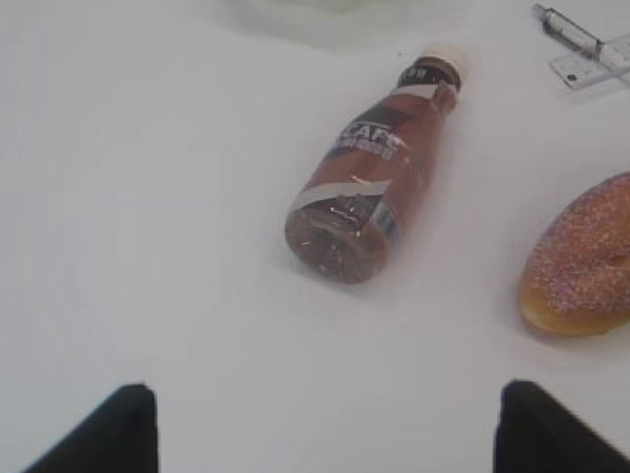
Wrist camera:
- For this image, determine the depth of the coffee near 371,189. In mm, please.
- 377 millimeters.
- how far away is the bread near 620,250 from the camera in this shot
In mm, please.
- 350 millimeters.
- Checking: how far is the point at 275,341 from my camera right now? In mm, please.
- 393 millimeters.
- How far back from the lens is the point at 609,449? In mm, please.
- 94 millimeters.
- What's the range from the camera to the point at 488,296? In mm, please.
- 402 millimeters.
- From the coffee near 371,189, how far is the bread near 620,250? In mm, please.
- 120 millimeters.
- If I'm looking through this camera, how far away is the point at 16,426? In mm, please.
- 372 millimeters.
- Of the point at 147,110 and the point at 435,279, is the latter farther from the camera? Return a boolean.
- False
